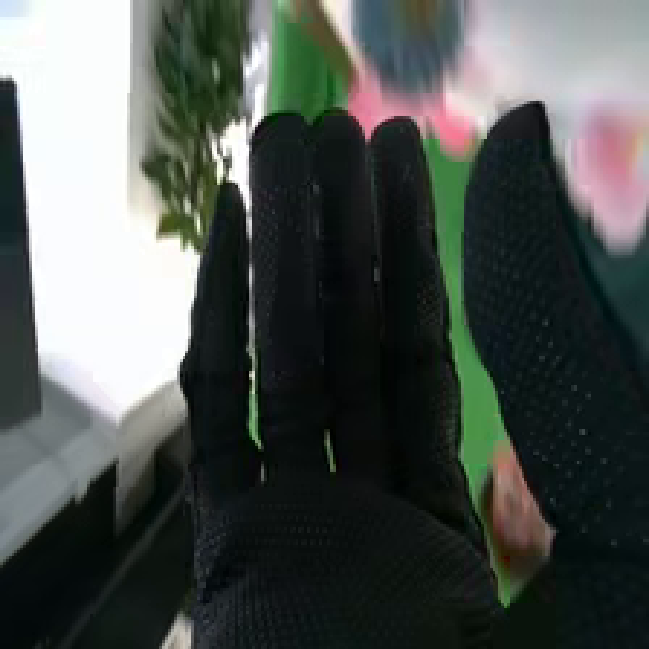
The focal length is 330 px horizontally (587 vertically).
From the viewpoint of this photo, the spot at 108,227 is 2.24 meters away.
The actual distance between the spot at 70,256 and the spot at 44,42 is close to 0.77 meters.
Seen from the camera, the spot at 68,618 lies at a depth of 2.18 meters.
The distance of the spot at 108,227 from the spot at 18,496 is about 1.14 meters.
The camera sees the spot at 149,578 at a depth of 2.19 meters.
